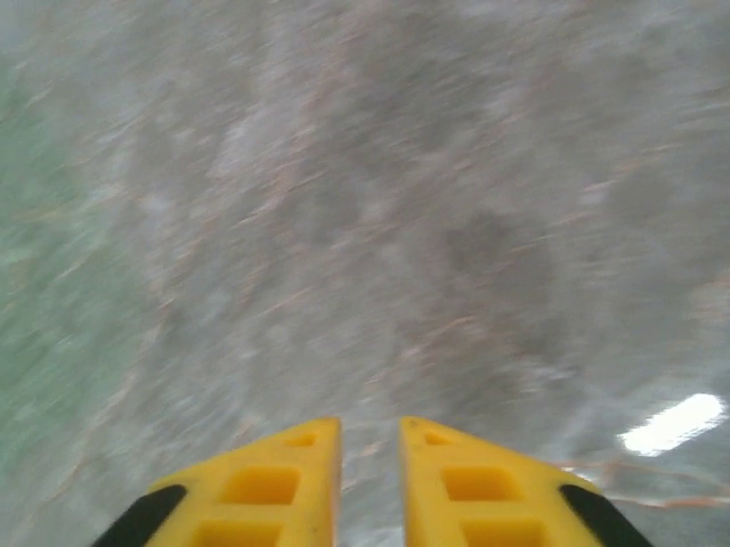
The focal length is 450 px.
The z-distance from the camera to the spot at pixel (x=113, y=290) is 0.167 meters.
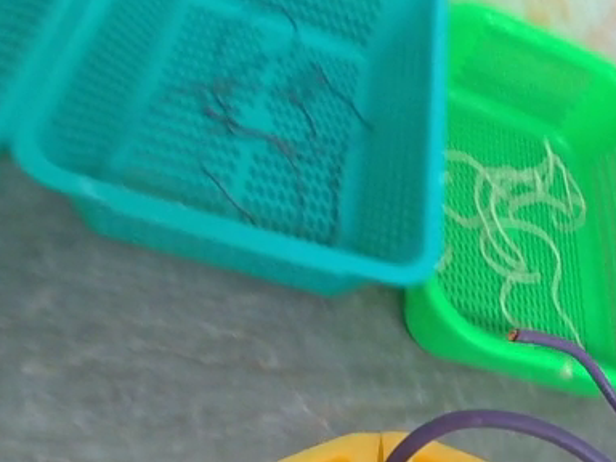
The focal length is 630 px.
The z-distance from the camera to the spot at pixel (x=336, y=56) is 0.630 meters.
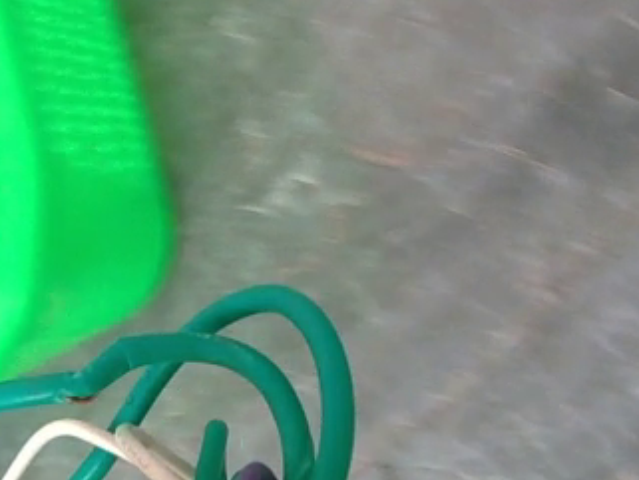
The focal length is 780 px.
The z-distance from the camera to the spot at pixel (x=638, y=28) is 0.217 meters.
